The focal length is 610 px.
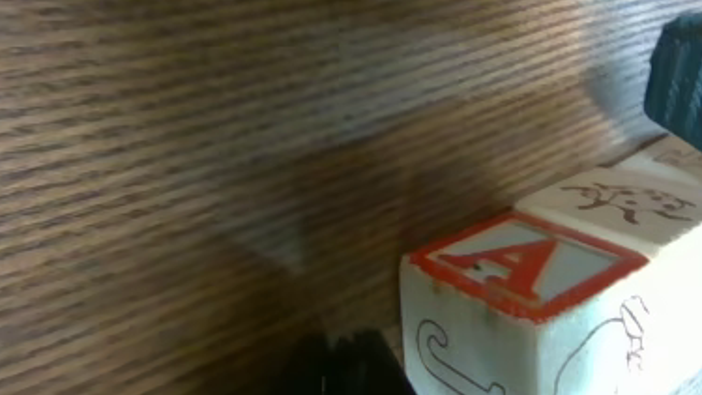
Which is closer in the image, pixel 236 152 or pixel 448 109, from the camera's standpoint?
pixel 236 152

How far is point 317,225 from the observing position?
0.313ft

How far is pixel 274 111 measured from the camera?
0.086 meters

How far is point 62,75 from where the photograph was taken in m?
0.069

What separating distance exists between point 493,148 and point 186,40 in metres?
0.062

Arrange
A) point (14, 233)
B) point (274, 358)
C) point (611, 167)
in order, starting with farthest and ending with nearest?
1. point (611, 167)
2. point (274, 358)
3. point (14, 233)

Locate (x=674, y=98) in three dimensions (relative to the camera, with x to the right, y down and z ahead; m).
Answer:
(0.055, -0.017, 0.102)

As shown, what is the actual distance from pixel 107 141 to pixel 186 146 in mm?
10

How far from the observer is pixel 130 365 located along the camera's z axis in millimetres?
83

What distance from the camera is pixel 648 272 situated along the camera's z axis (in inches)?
3.86

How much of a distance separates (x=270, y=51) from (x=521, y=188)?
0.062 meters

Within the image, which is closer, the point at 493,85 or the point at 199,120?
the point at 199,120

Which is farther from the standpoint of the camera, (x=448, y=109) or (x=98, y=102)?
(x=448, y=109)

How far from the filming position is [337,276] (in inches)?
3.94

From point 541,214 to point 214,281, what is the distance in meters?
0.063

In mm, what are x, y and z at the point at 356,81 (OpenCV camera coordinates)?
(1, -18, 93)

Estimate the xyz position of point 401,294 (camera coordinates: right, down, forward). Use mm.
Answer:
(9, 17, 107)

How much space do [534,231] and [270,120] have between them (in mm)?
53

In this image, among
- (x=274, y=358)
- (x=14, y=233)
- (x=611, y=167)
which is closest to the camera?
(x=14, y=233)

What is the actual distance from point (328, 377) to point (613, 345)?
44mm

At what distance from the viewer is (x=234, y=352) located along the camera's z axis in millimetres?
93

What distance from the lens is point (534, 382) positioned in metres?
0.087

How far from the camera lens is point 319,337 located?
0.101 metres
